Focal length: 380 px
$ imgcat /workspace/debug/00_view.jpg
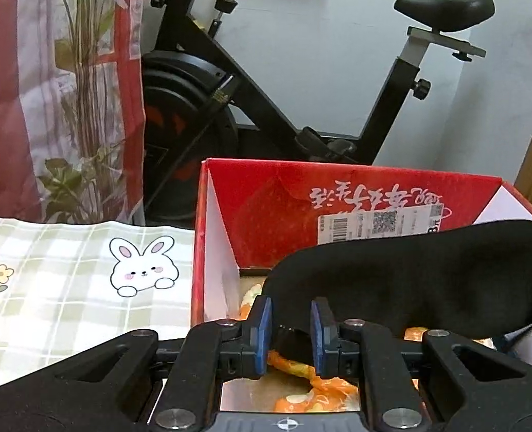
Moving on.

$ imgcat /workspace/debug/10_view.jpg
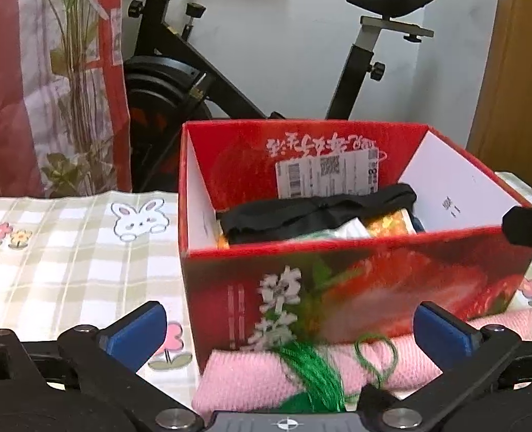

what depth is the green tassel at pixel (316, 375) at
0.245 m
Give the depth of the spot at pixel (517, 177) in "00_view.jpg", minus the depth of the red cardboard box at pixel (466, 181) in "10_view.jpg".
0.298 m
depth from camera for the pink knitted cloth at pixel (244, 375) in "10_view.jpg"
0.251 m
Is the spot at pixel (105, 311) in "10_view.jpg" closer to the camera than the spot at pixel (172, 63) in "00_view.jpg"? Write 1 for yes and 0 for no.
1
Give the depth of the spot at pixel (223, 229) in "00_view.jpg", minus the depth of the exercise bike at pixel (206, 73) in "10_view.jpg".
-0.710 m
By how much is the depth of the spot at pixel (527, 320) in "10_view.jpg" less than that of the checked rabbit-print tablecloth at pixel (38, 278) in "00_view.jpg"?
0.045 m
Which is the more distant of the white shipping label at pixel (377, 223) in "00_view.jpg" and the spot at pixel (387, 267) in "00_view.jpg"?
the white shipping label at pixel (377, 223) in "00_view.jpg"
